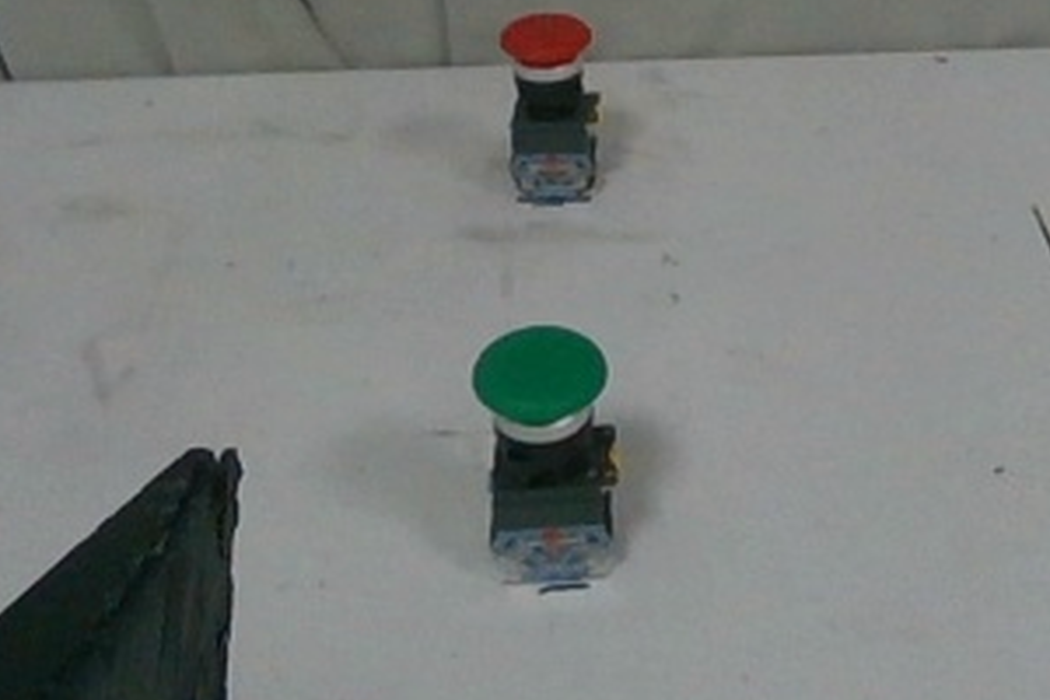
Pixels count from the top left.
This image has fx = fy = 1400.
Question: Wider than 3.2 inches? I mean the round cap @ <537, 372>. Reply YES or NO.
Answer: NO

